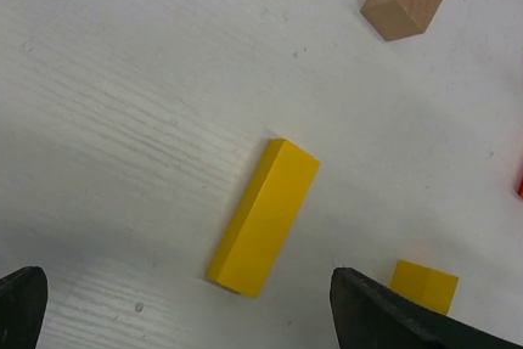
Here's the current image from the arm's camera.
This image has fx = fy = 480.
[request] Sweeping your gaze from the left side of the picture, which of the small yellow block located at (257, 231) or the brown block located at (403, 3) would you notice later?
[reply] The brown block.
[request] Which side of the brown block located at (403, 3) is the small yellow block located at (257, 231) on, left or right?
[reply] Left.
